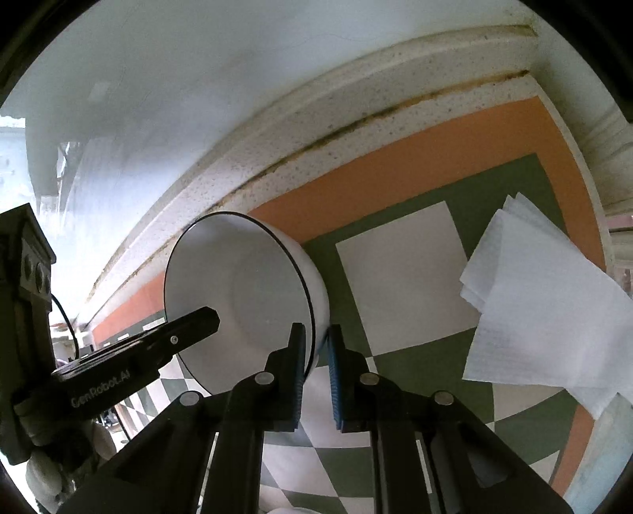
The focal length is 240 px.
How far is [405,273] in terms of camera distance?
14.7 cm

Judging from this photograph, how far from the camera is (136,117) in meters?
0.08

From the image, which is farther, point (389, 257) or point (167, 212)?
point (167, 212)

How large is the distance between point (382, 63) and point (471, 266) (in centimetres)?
13.0

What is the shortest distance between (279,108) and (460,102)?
12.4 cm

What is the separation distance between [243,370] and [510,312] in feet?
0.57

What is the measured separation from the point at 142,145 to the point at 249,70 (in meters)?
0.08

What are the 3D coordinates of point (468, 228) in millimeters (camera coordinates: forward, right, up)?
(129, 90, 23)

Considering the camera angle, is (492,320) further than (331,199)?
No

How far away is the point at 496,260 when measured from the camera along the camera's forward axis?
0.355 feet

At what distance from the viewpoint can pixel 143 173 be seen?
0.433ft

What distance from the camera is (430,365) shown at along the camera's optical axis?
142 millimetres

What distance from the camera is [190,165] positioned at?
15.2cm

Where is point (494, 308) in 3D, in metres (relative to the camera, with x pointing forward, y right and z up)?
(0.110, 0.096, -0.024)

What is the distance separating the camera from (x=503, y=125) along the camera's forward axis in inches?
4.34

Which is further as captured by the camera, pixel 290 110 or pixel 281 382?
pixel 290 110

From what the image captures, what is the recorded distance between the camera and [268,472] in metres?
0.21

